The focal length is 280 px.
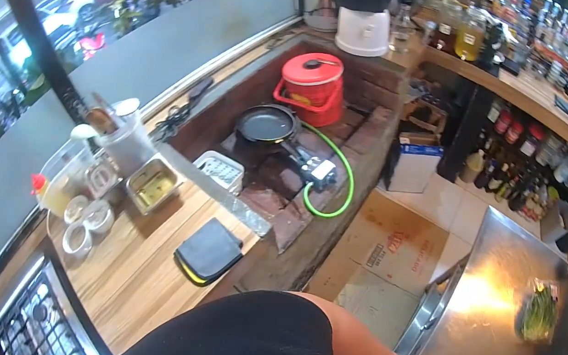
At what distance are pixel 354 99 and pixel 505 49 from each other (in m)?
1.050

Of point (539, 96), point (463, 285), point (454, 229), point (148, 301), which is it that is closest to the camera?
point (148, 301)

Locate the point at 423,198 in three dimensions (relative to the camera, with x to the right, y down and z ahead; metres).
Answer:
(0.953, 0.145, 1.764)

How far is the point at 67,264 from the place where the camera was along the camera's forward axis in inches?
26.59

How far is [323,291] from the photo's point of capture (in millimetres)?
1448

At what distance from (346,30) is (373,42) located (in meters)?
0.145

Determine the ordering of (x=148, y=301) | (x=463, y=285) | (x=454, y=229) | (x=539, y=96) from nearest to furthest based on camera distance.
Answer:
(x=148, y=301), (x=463, y=285), (x=539, y=96), (x=454, y=229)

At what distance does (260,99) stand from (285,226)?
1.953ft

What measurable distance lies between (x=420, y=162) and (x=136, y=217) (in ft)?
5.183

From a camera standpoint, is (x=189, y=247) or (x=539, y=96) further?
(x=539, y=96)

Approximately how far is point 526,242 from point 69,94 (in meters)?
1.729

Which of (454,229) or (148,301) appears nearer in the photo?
(148,301)

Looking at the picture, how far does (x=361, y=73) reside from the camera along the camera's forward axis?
131.6cm

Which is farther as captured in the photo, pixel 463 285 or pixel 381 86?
pixel 381 86

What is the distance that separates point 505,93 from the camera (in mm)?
1148

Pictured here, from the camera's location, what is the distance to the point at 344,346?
379 millimetres

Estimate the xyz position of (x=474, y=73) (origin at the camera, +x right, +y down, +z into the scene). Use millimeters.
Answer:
(1003, -555, 1171)

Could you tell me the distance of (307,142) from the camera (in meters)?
1.233

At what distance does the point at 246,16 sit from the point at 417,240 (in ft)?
5.258

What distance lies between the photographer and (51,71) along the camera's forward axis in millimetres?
644

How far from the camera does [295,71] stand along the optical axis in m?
1.247

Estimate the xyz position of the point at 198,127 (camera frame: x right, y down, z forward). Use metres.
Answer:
(-0.352, -0.206, 1.121)

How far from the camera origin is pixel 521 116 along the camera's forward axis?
49.74 inches
